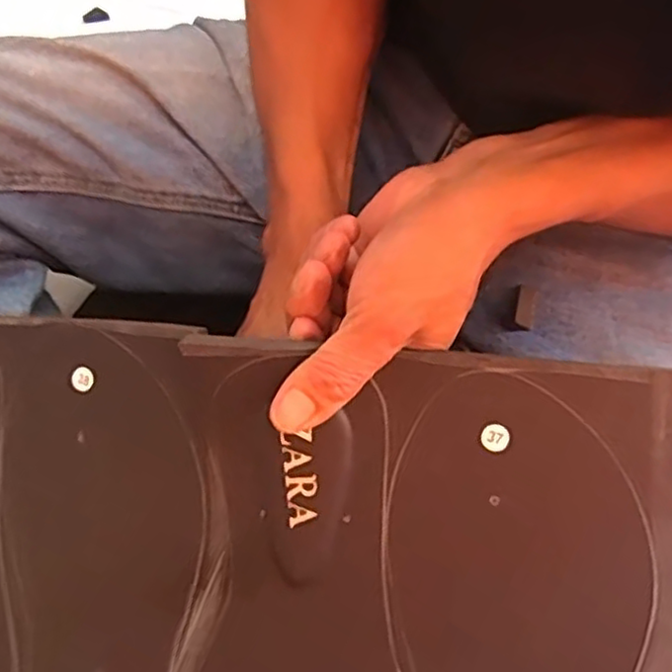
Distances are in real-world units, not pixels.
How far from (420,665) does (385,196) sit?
19.2cm

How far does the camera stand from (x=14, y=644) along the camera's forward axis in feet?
1.077

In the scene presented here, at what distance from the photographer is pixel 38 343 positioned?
0.315m

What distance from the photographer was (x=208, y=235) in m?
0.411

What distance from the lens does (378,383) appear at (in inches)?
10.74

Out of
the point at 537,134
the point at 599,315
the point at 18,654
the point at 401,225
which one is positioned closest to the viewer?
the point at 401,225

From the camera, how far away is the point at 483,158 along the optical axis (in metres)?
0.275

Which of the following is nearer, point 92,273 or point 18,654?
point 18,654

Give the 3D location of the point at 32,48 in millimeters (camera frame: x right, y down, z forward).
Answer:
(-172, -163, 373)

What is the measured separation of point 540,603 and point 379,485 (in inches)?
3.00

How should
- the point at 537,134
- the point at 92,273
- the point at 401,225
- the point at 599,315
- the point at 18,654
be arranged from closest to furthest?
the point at 401,225
the point at 537,134
the point at 18,654
the point at 599,315
the point at 92,273

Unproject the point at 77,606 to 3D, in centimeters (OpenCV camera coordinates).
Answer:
(-11.5, 11.8, 32.0)

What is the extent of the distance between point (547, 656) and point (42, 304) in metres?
0.312

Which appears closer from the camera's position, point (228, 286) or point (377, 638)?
point (377, 638)

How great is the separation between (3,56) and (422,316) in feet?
0.938

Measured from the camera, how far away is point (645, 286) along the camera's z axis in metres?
0.373

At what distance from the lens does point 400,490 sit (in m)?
0.280

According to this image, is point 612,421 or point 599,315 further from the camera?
point 599,315

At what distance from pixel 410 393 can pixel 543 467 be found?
5.8 centimetres

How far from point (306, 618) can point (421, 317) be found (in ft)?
0.450

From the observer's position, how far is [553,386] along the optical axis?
0.263 m

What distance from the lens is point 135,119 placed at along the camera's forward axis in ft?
1.250

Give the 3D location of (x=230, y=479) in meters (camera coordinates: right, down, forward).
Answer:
(-0.044, 0.058, 0.292)
